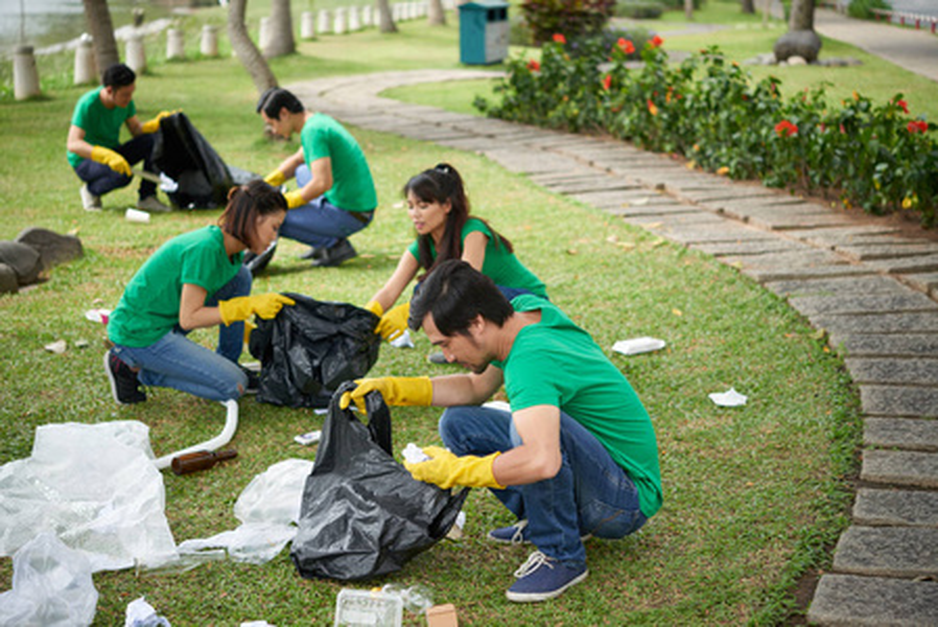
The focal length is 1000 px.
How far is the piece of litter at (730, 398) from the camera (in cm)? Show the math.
Opposite edges: (711, 401), (746, 395)
True size ≈ 14.9 cm
Apparent size = √((746 − 711)² + (401 − 395)²) = 36 px
Distance = focal length × true size ÷ apparent size = 1000 × 14.9 ÷ 36 = 413.9 cm
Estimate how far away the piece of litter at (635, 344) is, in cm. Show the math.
Opposite edges: (611, 350), (665, 341)
True size ≈ 26.4 cm
Apparent size = √((665 − 611)² + (350 − 341)²) = 55 px
Distance = focal length × true size ÷ apparent size = 1000 × 26.4 ÷ 55 = 480.0 cm
